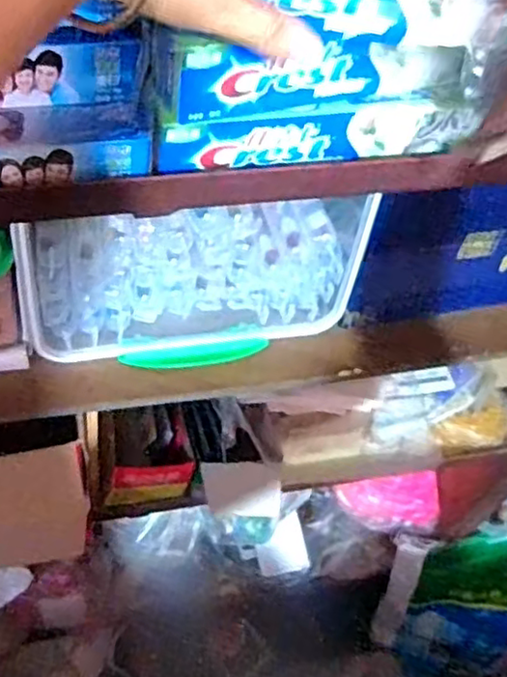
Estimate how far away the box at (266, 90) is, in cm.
33.9
